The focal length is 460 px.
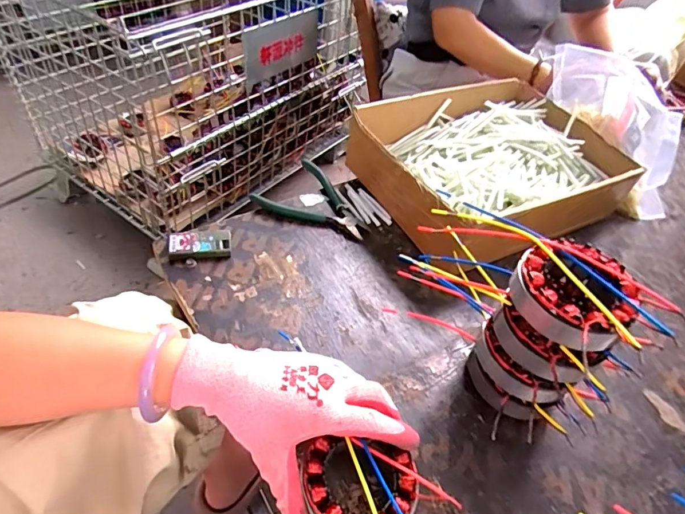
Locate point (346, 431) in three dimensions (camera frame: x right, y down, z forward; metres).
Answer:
(0.002, 0.125, 0.329)

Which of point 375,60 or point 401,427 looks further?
point 375,60

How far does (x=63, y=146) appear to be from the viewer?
1.242 meters

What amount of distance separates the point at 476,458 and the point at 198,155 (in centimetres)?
87.9

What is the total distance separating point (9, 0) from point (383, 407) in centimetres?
125.4

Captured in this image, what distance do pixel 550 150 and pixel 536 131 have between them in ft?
0.138

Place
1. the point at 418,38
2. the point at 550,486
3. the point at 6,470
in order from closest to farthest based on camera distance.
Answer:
the point at 6,470, the point at 550,486, the point at 418,38

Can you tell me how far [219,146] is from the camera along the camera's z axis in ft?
3.442

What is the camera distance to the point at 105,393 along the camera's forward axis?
315mm

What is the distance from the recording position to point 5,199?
4.297 ft

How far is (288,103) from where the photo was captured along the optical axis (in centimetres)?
116.2

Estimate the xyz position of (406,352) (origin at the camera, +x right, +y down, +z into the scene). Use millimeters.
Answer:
(63, 95, 461)

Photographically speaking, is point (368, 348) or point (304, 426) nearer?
point (304, 426)

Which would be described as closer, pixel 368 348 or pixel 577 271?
pixel 577 271

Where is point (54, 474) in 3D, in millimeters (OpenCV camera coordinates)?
(-207, 156, 323)

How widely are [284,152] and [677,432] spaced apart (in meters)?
1.067

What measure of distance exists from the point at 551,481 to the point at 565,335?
0.148 meters

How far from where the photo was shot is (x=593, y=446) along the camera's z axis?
1.387 feet

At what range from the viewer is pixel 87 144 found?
3.863 ft

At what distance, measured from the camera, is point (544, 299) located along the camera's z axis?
1.089 feet

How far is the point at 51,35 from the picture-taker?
3.469 ft

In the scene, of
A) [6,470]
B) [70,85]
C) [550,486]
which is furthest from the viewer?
[70,85]

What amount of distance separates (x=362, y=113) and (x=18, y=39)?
102.4 cm
